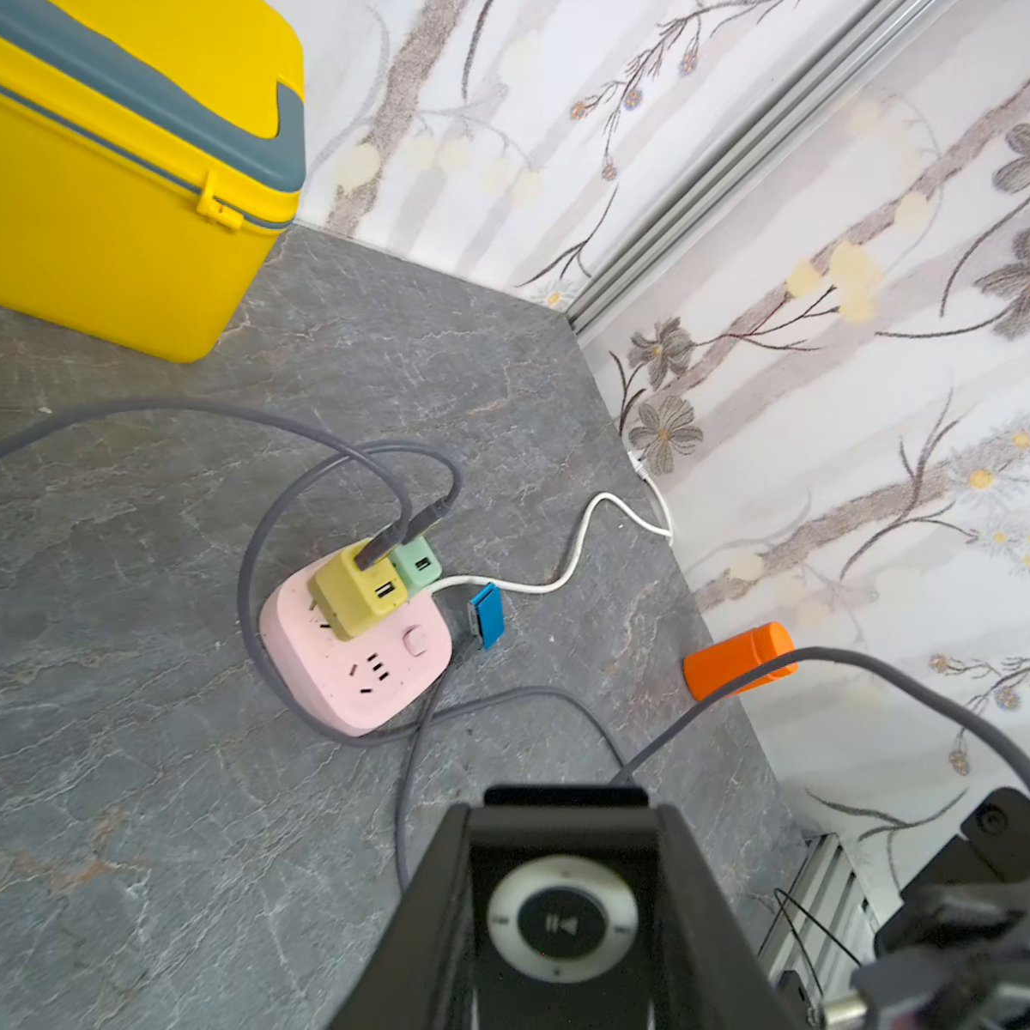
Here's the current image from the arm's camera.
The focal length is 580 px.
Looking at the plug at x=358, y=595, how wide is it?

47 mm.

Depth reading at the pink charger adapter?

326 mm.

